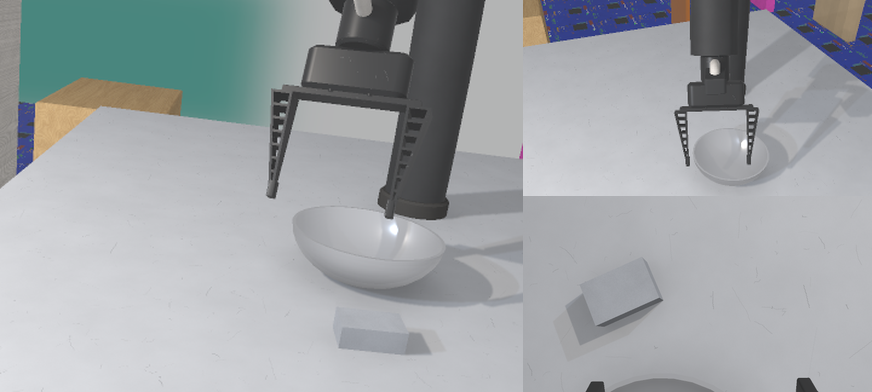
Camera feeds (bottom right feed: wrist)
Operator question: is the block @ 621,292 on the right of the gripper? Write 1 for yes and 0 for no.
0
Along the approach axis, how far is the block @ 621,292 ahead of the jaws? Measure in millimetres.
Approximately 84 millimetres.
